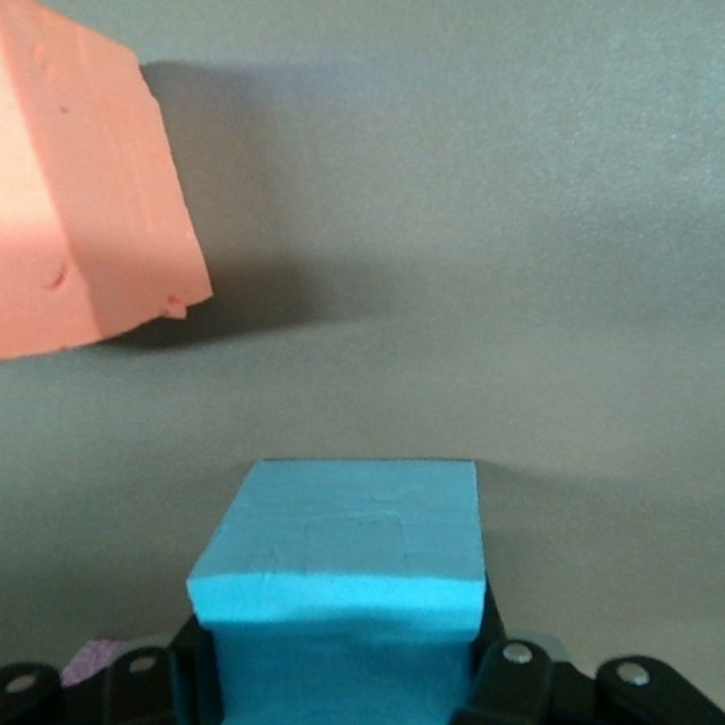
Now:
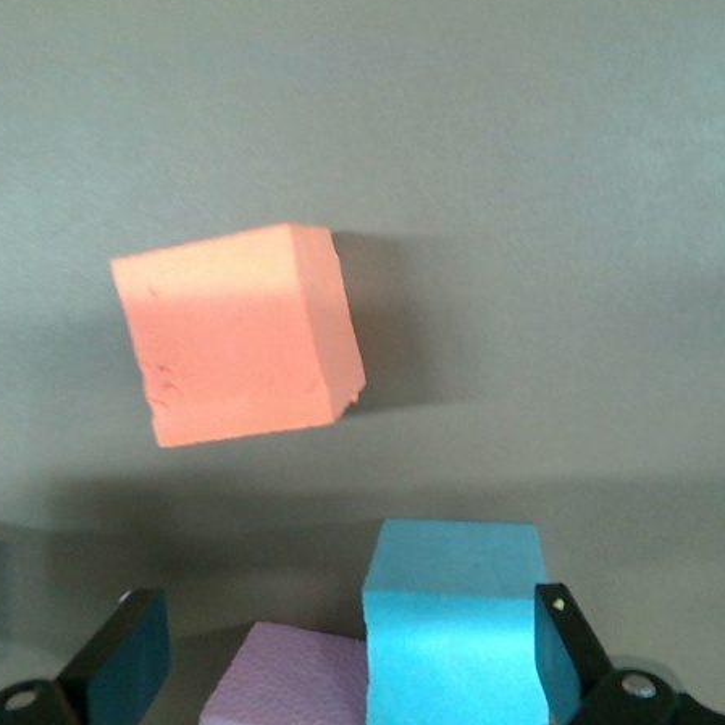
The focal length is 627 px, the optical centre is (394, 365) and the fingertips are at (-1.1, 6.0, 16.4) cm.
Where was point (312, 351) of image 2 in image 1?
[51, 215]
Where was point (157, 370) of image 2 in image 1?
out of view
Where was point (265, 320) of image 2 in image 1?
out of view
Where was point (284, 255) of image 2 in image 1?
out of view
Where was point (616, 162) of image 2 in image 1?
out of view
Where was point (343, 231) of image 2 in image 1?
[161, 61]
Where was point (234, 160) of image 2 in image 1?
out of view
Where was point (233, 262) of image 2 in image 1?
out of view
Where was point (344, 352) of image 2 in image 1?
[160, 243]
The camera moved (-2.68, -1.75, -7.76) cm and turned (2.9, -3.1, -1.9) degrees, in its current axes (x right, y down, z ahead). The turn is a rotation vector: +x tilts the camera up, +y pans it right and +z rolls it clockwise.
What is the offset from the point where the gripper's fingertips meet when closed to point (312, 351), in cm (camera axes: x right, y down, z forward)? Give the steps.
In image 1: (51, 215)
Lens distortion: small
With the camera's turn undone = (51, 215) rotated by (-2.9, 3.1, 1.9) degrees = (102, 241)
Shift in x = 102 − 312 = -210 px
Pixels from centre = 102 − 394 = -292 px
Depth = (focal length × move right − pixels from centre × move ahead) / shift = (627 × (-2.68) − (-292) × (-7.76)) / (-210) = (-1680.36 − 2265.92) / (-210) = -3946.28 / (-210) = 18.8 cm
Right of the camera = (x − centre x) × depth / focal length = (312 − 394) × 18.8 / 627 = -2.5 cm
Down from the camera = (y − centre y) × depth / focal length = (351 − 365) × 18.8 / 627 = -0.4 cm
Offset = (right, down, depth) − fingertips = (-2.5, -0.4, 18.8) − (-1.1, 6.0, 16.4) = (-1.4, -6.4, 2.4) cm
Between the fingers? no
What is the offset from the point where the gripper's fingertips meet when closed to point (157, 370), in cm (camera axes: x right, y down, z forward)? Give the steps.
In image 1: out of view, so can't triangulate
Estimated depth ≈ 19.4 cm
Right of the camera = (x − centre x) × depth / focal length = (157 − 394) × 19.4 / 627 = -7.3 cm
Down from the camera = (y − centre y) × depth / focal length = (370 − 365) × 19.4 / 627 = 0.2 cm
Offset = (right, down, depth) − fingertips = (-7.3, 0.2, 19.4) − (-1.1, 6.0, 16.4) = (-6.2, -5.8, 3.0) cm
Between the fingers? no
